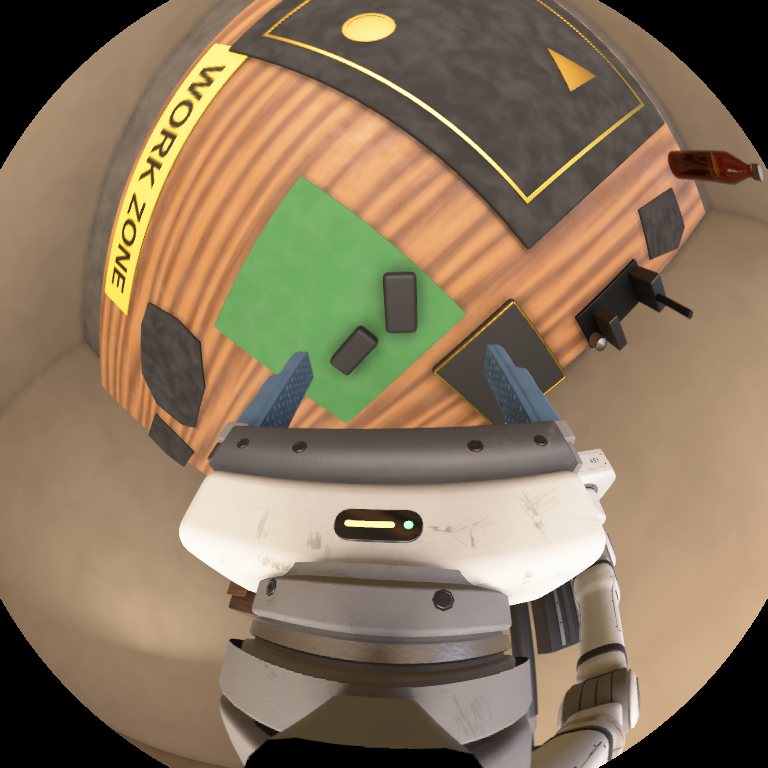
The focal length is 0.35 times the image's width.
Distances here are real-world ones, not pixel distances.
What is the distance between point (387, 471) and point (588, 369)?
1534 millimetres

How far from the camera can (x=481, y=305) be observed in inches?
16.47

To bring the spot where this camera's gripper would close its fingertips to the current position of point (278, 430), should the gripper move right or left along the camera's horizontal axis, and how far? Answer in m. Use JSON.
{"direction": "left", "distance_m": 0.042}

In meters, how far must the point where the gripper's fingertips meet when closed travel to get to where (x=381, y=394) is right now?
0.37

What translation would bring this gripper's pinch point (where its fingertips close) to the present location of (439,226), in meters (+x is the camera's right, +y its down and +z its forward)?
(0.078, -0.229, 0.190)

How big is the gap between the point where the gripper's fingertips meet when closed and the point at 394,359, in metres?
0.32

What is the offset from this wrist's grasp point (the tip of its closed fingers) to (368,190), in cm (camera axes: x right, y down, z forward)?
(-3.1, -28.0, 16.5)

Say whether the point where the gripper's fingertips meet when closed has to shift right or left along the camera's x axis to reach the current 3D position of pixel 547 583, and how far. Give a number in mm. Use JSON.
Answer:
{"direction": "right", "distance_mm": 32}

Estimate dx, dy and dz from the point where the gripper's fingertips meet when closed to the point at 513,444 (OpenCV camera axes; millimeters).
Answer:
(29, 32, -95)

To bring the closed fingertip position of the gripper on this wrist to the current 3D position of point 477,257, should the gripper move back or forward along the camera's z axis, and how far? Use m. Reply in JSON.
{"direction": "forward", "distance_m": 0.212}

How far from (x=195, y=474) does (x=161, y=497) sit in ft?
1.28

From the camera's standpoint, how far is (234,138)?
262 mm

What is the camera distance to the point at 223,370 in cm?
52.7

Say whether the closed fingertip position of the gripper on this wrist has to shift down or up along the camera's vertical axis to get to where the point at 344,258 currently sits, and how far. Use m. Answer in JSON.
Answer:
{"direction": "up", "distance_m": 0.185}

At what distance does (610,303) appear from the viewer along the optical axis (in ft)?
1.21

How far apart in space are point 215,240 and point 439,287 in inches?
16.41

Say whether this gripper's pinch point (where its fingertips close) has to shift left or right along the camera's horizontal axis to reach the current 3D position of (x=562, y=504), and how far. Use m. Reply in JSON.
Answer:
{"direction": "right", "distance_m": 0.034}

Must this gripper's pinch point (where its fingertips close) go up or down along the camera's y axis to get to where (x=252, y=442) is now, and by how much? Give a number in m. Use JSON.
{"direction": "down", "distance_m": 0.033}

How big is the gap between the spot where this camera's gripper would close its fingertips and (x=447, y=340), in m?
0.32

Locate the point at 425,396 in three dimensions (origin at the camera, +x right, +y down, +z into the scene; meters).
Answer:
(0.084, 0.025, 0.529)
